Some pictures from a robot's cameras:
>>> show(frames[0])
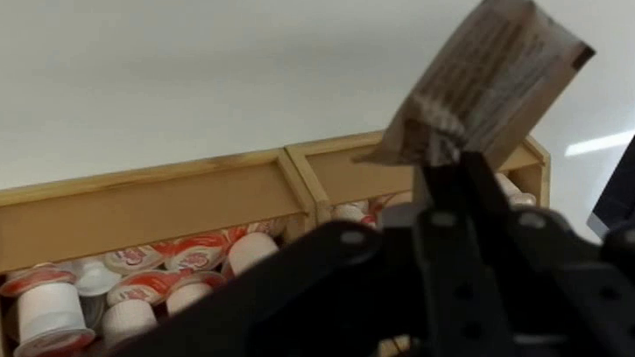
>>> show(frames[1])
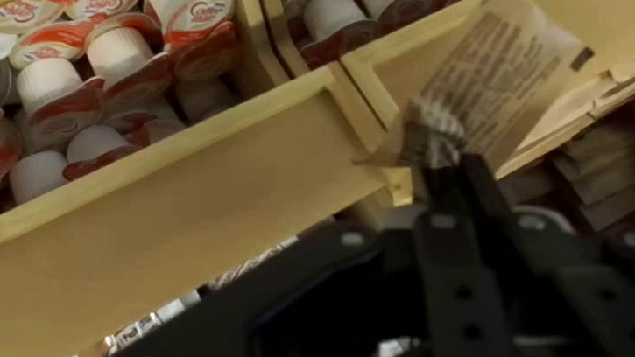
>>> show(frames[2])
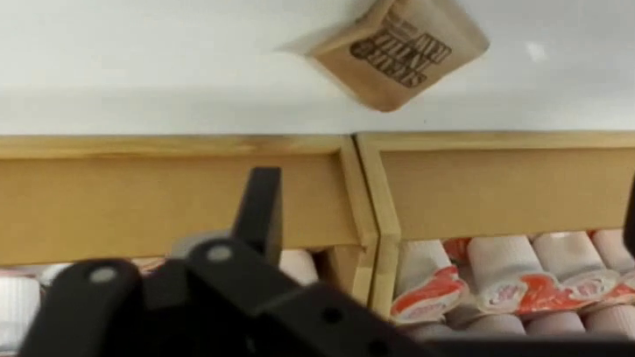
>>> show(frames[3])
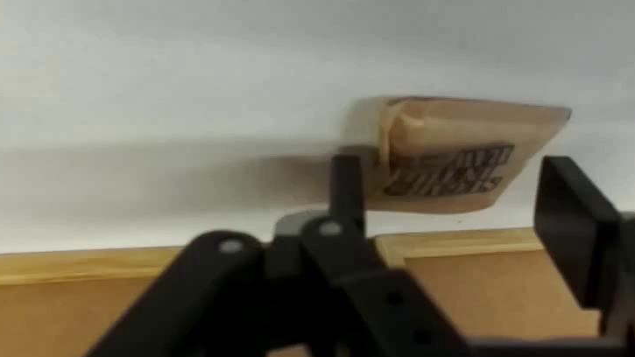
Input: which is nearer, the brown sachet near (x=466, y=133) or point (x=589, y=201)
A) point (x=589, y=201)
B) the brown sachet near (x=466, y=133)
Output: A
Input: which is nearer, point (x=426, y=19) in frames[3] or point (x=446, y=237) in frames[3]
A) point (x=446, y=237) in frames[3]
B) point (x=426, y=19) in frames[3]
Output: B
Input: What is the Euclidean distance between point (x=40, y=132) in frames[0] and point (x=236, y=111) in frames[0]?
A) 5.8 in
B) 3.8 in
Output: B
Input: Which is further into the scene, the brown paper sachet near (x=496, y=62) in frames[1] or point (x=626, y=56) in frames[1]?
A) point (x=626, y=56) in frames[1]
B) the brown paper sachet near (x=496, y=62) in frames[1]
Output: A
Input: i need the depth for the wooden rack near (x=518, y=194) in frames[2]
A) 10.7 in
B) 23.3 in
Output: A
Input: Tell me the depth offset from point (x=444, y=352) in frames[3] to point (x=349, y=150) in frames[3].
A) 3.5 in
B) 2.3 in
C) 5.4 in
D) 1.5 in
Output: A
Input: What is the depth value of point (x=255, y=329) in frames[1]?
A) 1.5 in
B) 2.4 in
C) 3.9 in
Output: C
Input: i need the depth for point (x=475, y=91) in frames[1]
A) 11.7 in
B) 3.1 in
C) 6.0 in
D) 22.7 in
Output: C
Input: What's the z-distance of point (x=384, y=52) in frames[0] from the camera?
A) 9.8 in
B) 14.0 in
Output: B
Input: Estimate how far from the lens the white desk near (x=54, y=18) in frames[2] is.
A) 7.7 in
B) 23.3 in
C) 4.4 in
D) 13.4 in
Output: A
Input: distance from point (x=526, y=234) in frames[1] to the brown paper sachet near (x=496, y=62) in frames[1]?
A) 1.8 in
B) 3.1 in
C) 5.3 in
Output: A
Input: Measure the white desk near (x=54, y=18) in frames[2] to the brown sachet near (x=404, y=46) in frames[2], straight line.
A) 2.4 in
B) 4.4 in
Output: B
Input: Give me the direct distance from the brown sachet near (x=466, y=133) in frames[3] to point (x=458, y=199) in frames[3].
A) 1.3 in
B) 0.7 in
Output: A
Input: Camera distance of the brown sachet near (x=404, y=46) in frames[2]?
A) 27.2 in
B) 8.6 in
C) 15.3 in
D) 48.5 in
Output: B
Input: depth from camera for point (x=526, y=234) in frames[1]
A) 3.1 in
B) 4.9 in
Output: B
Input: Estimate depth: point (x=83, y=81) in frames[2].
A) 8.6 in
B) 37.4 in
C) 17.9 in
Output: A
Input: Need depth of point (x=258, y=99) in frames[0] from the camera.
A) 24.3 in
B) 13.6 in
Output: B
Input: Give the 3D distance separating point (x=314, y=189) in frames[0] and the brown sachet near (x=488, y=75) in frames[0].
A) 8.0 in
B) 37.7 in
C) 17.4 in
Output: A
